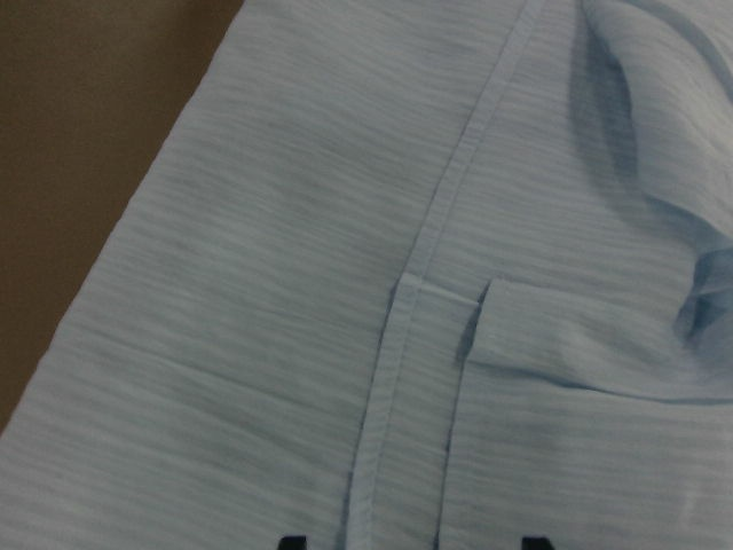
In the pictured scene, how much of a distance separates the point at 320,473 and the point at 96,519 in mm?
71

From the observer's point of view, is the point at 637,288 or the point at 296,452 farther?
the point at 637,288

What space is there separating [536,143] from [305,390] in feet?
0.442

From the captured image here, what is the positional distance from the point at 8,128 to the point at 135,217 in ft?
0.240

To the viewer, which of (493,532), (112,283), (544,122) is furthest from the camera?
(544,122)

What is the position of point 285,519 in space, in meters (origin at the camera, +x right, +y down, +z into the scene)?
(-0.026, 0.078, 0.168)

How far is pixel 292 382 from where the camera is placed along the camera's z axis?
0.599 feet

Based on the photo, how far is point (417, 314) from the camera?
192 mm

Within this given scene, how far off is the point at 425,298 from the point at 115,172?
133 millimetres

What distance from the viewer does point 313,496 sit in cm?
17.1

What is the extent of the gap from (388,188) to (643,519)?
14.3cm

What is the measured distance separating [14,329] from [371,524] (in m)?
0.143

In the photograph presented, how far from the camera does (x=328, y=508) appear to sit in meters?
0.170

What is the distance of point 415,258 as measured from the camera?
19.9 centimetres

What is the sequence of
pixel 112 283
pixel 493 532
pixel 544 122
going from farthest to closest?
pixel 544 122 → pixel 112 283 → pixel 493 532

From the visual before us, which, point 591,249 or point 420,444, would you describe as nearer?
point 420,444

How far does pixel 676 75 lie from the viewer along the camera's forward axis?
0.210 meters

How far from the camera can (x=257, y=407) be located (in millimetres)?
179

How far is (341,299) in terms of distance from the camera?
0.193 meters

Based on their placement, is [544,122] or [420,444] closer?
[420,444]

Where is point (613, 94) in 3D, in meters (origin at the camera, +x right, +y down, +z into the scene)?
(0.105, -0.077, 0.227)

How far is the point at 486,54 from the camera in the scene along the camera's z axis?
23.1cm

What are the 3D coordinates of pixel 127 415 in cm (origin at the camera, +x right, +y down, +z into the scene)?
(-8.0, 4.7, 17.6)
